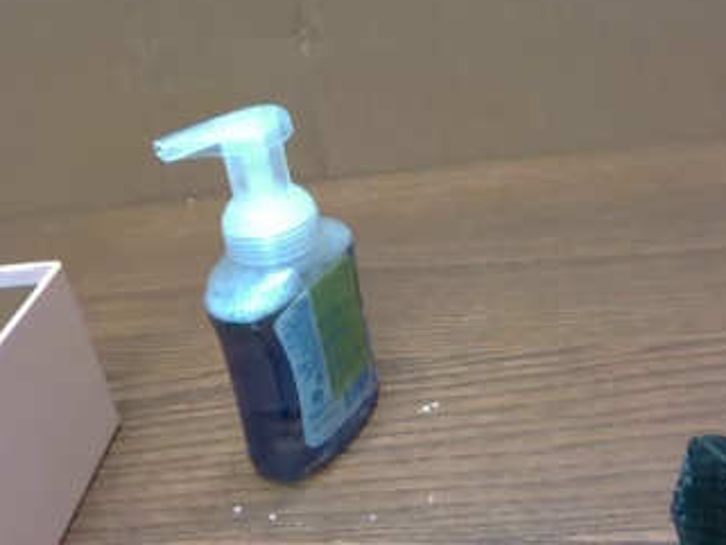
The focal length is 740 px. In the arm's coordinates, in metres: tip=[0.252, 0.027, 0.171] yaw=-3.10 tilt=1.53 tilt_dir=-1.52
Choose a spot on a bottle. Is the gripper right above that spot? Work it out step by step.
Bottle: pixel (286, 304)
Going straight down, the gripper lands: below the image
Offset right in the image ≈ -0.031 m
Offset up in the image ≈ 0.189 m
Image right, in the arm's axes = (cos(yaw), sin(yaw)) = (cos(-3.10), sin(-3.10)) = (-0.999, -0.042)
Image up, in the arm's axes = (-sin(yaw), cos(yaw)) = (0.042, -0.999)
Move = offset right · image right + offset up · image up = -0.031 · (-0.999, -0.042) + 0.189 · (0.042, -0.999) = (0.039, -0.188) m
Goal = tip + move = (0.252, 0.027) + (0.039, -0.188) = (0.291, -0.161) m
Length of the move = √(0.039² + (-0.188)²) = 0.192 m
Lined up (within 0.02 m)? 0.192 ≥ 0.02, so no
